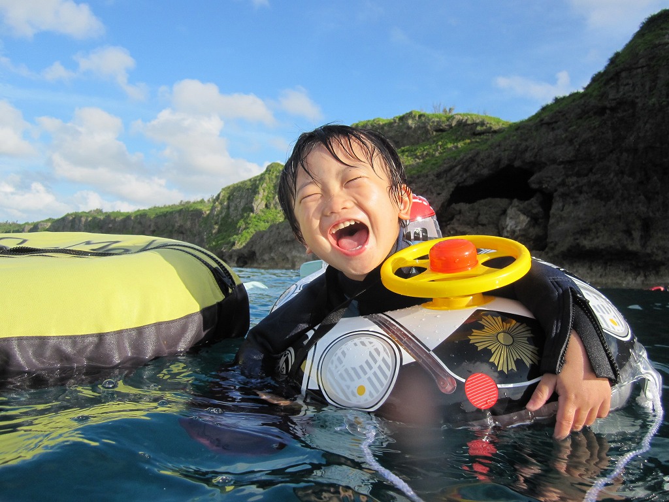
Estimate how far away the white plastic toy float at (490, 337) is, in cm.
47.0
